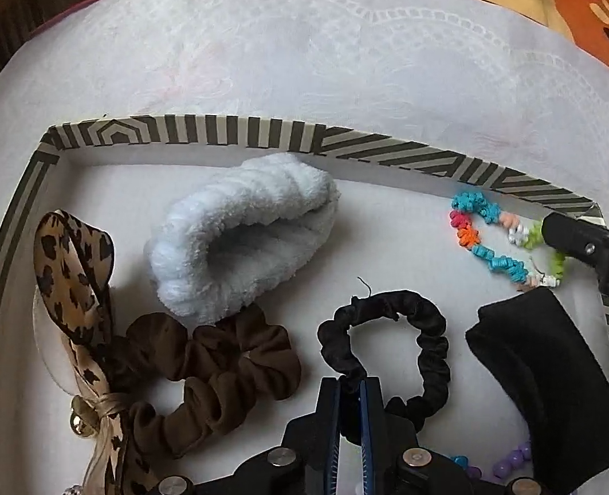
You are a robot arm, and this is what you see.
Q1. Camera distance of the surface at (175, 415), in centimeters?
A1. It's roughly 10.9cm from the lens.

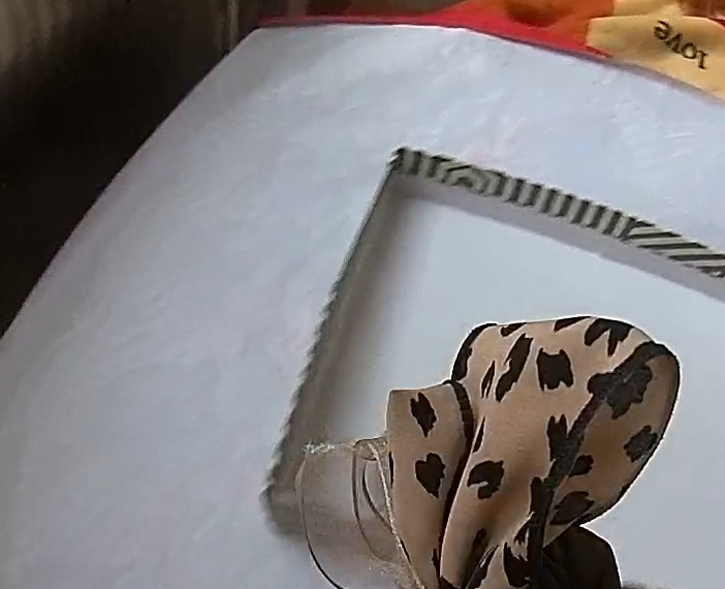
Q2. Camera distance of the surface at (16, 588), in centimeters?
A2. It's roughly 21.8cm from the lens.

